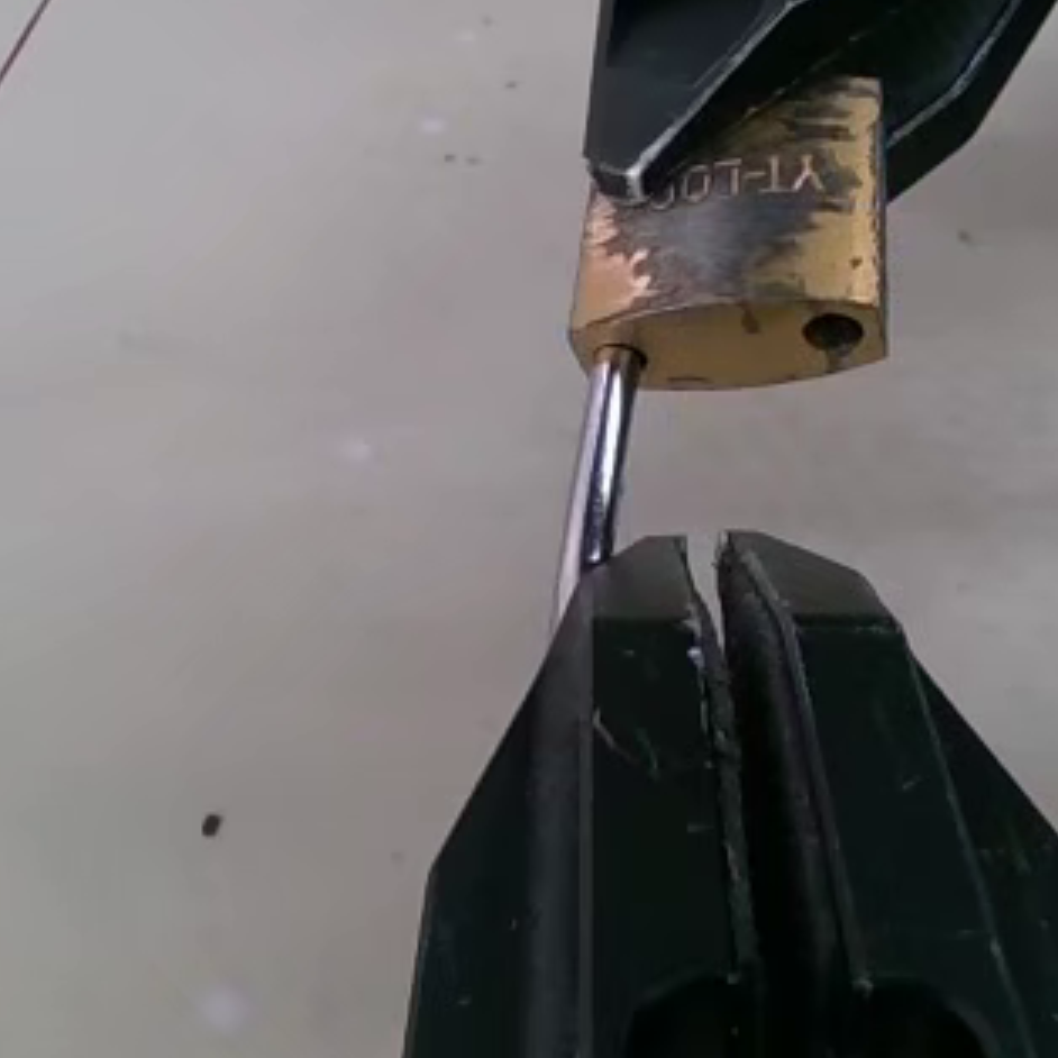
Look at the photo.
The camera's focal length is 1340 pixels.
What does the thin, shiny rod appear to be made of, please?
Metal
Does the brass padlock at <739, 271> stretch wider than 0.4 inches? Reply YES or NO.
YES
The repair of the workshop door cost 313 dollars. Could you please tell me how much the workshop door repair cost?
The workshop door repair cost 313 dollars.
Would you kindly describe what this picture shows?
A worn, gold-coloured padlock with its shackle open is seen among dark gripper jaws above a plain greyish surface.
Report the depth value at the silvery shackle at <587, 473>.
4.2 inches
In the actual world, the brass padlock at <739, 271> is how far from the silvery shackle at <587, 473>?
0.8 inches
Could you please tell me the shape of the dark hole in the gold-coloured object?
Round
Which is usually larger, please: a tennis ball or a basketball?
A basketball
